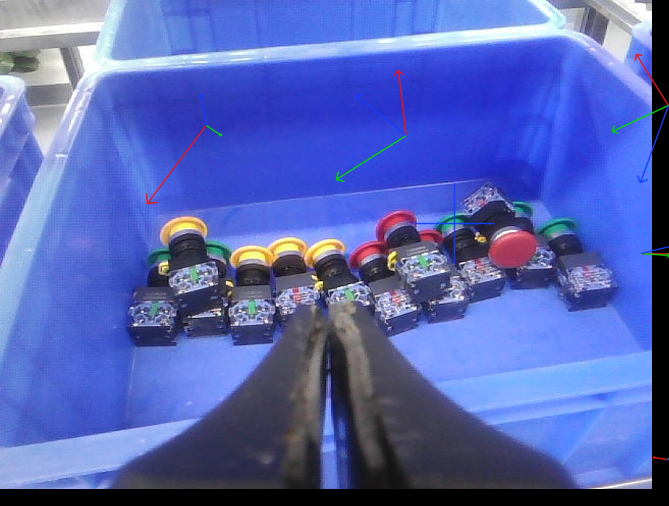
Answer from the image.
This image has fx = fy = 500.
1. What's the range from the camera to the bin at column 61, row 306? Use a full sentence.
Looking through the camera, the bin at column 61, row 306 is about 289 mm away.
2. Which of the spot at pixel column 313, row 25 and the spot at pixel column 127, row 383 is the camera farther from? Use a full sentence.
When the spot at pixel column 313, row 25 and the spot at pixel column 127, row 383 are compared by camera distance, the farther is the spot at pixel column 313, row 25.
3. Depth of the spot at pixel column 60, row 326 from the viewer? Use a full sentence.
The picture puts the spot at pixel column 60, row 326 at a depth of 284 mm.
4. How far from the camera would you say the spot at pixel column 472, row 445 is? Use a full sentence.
The depth of the spot at pixel column 472, row 445 is 59 mm.
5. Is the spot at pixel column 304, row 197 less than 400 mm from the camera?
nope
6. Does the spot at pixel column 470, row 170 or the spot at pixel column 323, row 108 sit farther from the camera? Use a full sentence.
Of the spot at pixel column 470, row 170 and the spot at pixel column 323, row 108, the one sitting further away is the spot at pixel column 470, row 170.
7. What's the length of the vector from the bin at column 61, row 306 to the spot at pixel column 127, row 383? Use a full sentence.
The distance of the bin at column 61, row 306 from the spot at pixel column 127, row 383 is about 117 mm.
